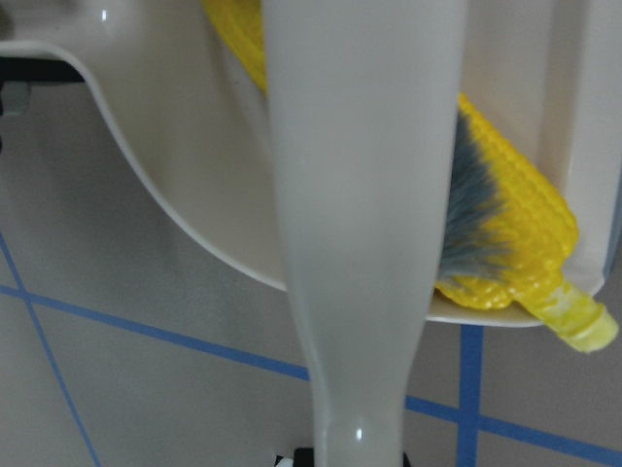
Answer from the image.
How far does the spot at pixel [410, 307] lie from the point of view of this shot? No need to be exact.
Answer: Estimated at 0.10 meters.
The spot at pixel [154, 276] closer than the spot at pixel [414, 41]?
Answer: Nope
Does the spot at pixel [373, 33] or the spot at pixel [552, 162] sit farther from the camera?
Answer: The spot at pixel [552, 162] is further.
